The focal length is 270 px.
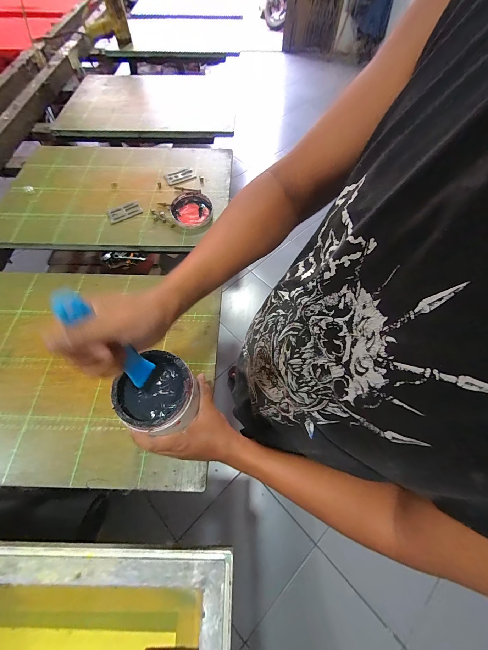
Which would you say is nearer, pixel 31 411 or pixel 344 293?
pixel 344 293

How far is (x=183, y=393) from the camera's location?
12.98 inches

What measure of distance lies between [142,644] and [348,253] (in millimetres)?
497

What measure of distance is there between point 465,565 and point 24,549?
489 mm

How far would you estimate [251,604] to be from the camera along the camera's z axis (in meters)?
0.972

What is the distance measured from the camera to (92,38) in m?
1.142

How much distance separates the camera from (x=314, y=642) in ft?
3.348

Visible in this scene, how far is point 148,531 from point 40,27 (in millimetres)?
2523

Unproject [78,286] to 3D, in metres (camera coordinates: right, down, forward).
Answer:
(-0.348, -0.082, 0.564)

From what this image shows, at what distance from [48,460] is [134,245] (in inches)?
17.85

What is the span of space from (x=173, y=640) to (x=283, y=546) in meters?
0.990

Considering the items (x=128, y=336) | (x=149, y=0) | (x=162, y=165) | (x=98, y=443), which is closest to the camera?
(x=128, y=336)

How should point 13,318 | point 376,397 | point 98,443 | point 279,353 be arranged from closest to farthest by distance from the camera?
point 376,397, point 279,353, point 98,443, point 13,318

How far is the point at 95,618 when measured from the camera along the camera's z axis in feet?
1.084

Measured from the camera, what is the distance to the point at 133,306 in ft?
0.796

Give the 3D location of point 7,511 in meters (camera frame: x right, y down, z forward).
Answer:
(-0.644, 0.509, 0.730)

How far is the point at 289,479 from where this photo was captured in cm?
35.1

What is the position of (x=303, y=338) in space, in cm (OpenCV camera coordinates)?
(6.4, 1.4, 29.0)

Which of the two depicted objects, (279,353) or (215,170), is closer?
(279,353)

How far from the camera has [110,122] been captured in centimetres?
86.8

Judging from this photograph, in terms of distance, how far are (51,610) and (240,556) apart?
946 mm

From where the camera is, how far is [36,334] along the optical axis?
506mm

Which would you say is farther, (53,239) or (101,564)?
(53,239)
